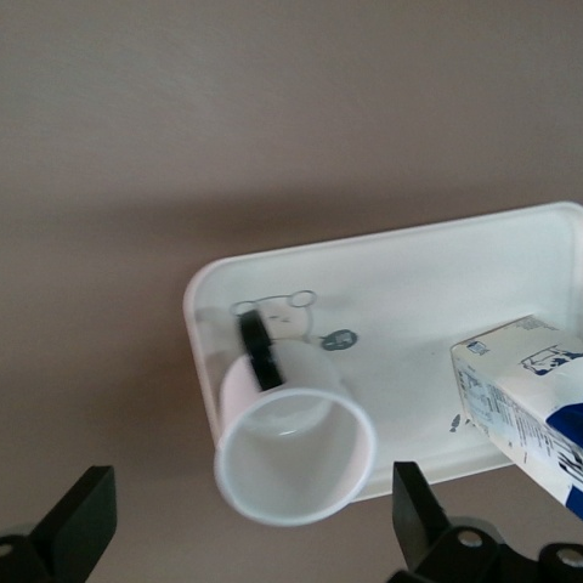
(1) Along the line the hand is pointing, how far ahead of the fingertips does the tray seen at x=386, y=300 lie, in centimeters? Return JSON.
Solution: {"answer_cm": 18.8}
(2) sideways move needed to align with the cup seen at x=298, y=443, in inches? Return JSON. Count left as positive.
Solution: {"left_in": -0.7}
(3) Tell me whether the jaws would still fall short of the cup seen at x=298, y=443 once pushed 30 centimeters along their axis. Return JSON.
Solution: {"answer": false}
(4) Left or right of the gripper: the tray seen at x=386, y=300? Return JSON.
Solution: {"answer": "right"}
